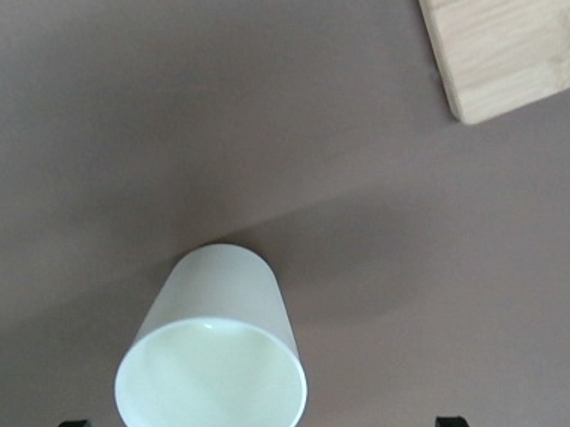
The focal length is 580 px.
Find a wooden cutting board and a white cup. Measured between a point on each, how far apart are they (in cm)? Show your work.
Wooden cutting board: pixel (527, 26), depth ≈ 24.4 cm
White cup: pixel (210, 379), depth ≈ 27.9 cm
Offset across the image ≈ 21.1 cm
Depth offset = 27.9 − 24.4 = 3.5 cm
Straight-line distance = √(offset across the image² + depth offset²) = √(21.1² + 3.5²) = 21.4 cm
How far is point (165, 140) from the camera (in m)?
0.271
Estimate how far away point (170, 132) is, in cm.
26.9
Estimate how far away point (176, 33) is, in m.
0.251
